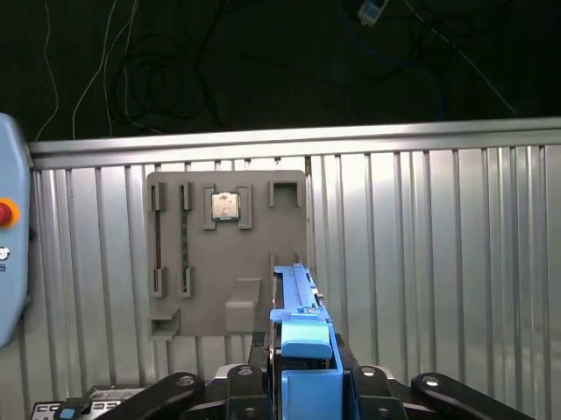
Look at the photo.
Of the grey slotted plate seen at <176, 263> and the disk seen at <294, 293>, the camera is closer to the disk.
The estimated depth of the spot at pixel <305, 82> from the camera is 128.6 centimetres.
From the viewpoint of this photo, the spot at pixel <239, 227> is 44.4 centimetres away.
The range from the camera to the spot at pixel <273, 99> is 128.6 centimetres.
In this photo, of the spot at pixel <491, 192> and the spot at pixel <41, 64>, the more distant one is the spot at pixel <41, 64>.
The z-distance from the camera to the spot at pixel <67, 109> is 129.4 centimetres.
